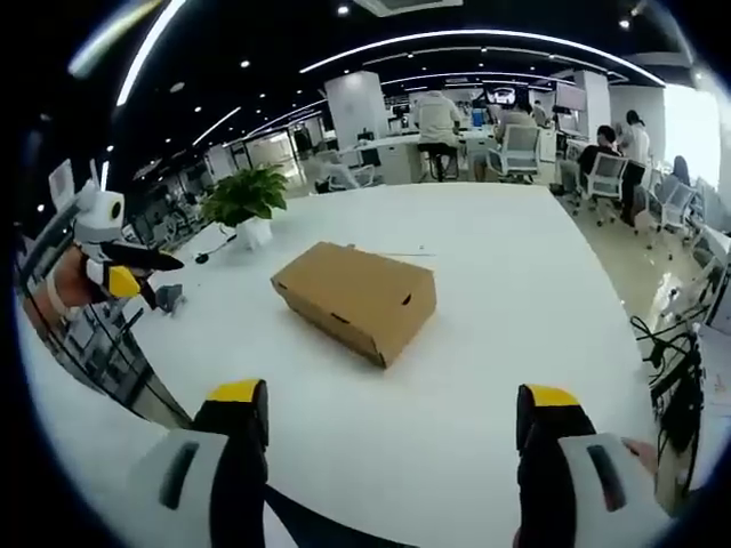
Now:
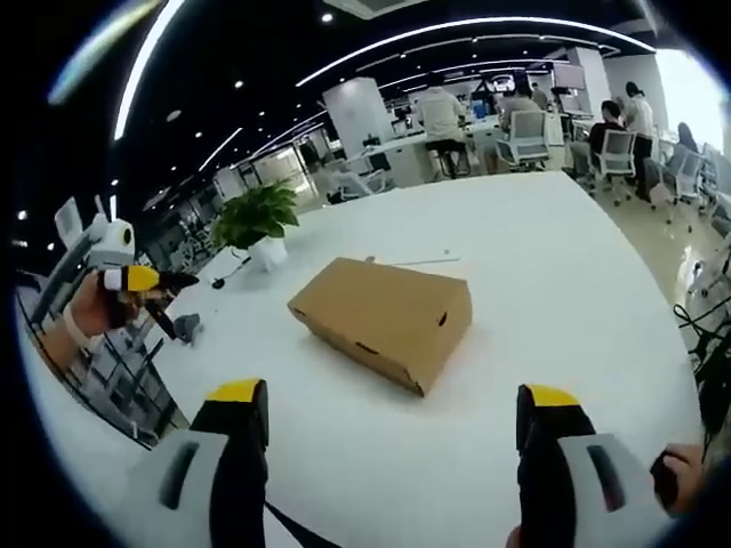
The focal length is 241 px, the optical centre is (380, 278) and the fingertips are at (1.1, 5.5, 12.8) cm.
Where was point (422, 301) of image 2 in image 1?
[391, 284]
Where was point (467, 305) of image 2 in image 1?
[432, 293]
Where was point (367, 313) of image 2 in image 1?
[343, 289]
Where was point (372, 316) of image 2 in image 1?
[347, 292]
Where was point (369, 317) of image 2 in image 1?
[344, 293]
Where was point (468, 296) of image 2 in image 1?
[433, 284]
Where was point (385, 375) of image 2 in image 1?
[353, 347]
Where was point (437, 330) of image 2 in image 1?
[401, 309]
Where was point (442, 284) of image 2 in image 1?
[411, 272]
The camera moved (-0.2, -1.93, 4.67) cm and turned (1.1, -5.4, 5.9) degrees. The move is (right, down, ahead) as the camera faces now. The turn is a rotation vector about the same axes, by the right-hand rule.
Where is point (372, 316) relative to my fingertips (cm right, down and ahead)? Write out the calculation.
Same point in image 1: (347, 292)
Lens distortion: small
Without the rotation = (347, 292) rotated by (-1.1, 5.4, -5.9) degrees = (372, 299)
Shift in y = 299 − 316 = -17 px
Pixels from centre = 299 − 278 = 21 px
Depth = (focal length × move down − pixels from centre × move ahead) / shift = (241 × (-1.93) − 21 × 4.67) / (-17) = (-465.13 − 98.07) / (-17) = -563.2 / (-17) = 33.1 cm
Right of the camera = (x − centre x) × depth / focal length = (372 − 380) × 33.1 / 241 = -1.1 cm
Down from the camera = (y − centre y) × depth / focal length = (316 − 278) × 33.1 / 241 = 5.2 cm
From the fingertips = (right, down, depth) − fingertips = (-1.1, 5.2, 33.1) − (1.1, 5.5, 12.8) = (-2.2, -0.3, 20.3) cm
Would closing now pinch that exact spot? no
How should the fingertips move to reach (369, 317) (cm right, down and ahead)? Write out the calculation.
Same point in image 1: (344, 293)
Lens distortion: small
Without the rotation = (344, 293) rotated by (-1.1, 5.4, -5.9) degrees = (369, 300)
Shift in y = 300 − 317 = -17 px
Pixels from centre = 300 − 278 = 22 px
Depth = (focal length × move down − pixels from centre × move ahead) / shift = (241 × (-1.93) − 22 × 4.67) / (-17) = (-465.13 − 102.74) / (-17) = -567.87 / (-17) = 33.4 cm
Right of the camera = (x − centre x) × depth / focal length = (369 − 380) × 33.4 / 241 = -1.5 cm
Down from the camera = (y − centre y) × depth / focal length = (317 − 278) × 33.4 / 241 = 5.4 cm
From the fingertips = (right, down, depth) − fingertips = (-1.5, 5.4, 33.4) − (1.1, 5.5, 12.8) = (-2.6, -0.1, 20.6) cm
Would closing now pinch that exact spot? no
